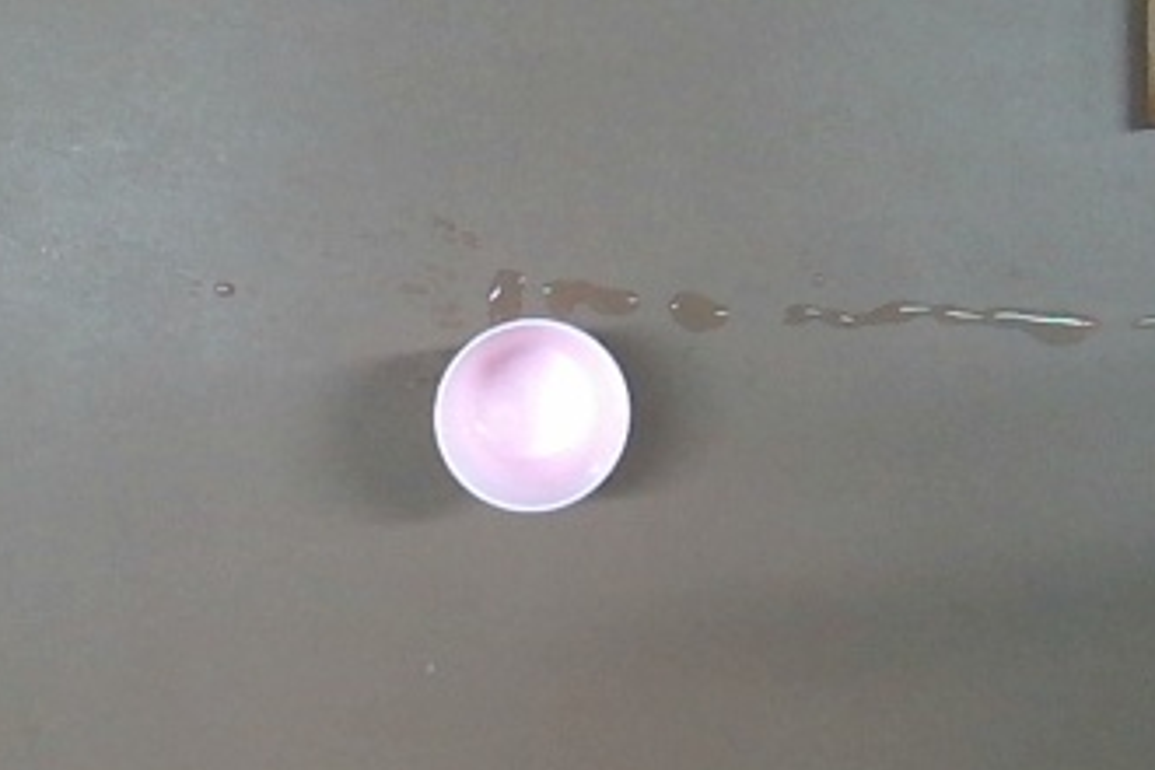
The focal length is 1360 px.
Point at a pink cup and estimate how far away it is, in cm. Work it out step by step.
Location: (533, 400)
Edge pixels: (435, 414), (628, 414)
Span in pixels = 628 − 435 = 193 px
True span ≈ 8.0 cm
Depth = focal length × true span ÷ span in pixels = 1360 × 8.0 ÷ 193 = 56.4 cm
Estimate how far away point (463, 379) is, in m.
0.580
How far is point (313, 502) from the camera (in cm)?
63.6
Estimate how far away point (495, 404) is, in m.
0.606
